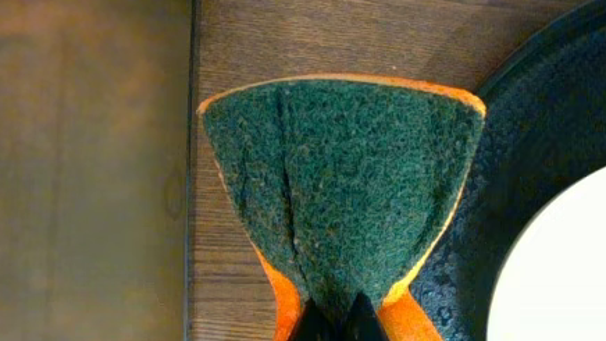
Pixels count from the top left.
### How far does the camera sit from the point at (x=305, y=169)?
I'd say 8.8 centimetres.

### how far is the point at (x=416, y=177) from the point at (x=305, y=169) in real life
roughly 2.2 centimetres

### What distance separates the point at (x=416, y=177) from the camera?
Roughly 8.9 centimetres.

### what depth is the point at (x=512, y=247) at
Around 23.9 centimetres.

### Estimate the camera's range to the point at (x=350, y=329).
7.9 centimetres, roughly.

